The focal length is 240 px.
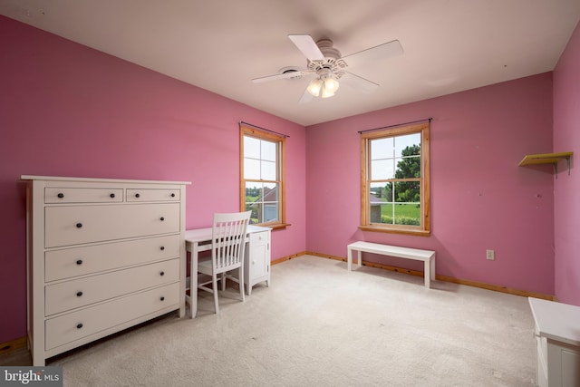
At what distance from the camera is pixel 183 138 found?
2.92 m

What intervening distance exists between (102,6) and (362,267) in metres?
4.26

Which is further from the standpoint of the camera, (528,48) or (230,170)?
(230,170)

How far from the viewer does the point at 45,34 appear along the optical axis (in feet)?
6.59

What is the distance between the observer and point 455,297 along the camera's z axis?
2.79 metres

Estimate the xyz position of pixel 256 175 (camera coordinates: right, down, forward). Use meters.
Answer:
(-0.57, -0.30, 3.98)

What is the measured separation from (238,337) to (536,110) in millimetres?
4003

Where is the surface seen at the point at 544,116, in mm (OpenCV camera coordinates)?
(2889, -876, 2709)

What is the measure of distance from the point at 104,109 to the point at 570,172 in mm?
4370

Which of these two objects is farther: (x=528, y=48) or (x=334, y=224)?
(x=334, y=224)

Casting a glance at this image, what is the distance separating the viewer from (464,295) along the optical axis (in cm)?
284

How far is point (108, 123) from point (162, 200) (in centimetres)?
96

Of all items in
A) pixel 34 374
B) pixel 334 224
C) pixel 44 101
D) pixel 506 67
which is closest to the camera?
pixel 34 374

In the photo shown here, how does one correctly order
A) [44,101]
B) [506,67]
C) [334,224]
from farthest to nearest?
[334,224] > [506,67] > [44,101]

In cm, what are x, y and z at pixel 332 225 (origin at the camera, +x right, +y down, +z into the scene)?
(79, 59, 447)

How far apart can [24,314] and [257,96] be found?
10.6ft

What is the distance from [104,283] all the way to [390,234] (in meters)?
3.60

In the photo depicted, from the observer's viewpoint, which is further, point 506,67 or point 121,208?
point 506,67

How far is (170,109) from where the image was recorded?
9.18ft

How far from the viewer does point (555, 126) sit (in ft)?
8.40

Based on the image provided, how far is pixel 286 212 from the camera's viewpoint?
14.4ft

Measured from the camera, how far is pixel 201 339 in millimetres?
1995

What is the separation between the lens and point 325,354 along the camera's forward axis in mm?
1801
